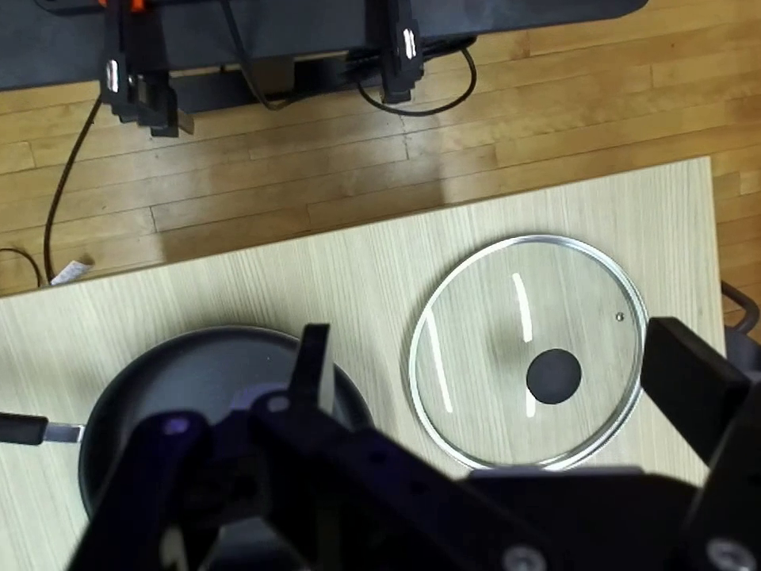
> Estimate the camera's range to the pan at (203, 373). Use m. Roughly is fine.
Roughly 0.59 m
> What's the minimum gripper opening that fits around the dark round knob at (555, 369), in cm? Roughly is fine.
Roughly 6 cm
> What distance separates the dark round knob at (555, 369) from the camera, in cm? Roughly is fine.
Roughly 58 cm
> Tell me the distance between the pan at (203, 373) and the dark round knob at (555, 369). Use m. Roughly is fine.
Roughly 0.35 m
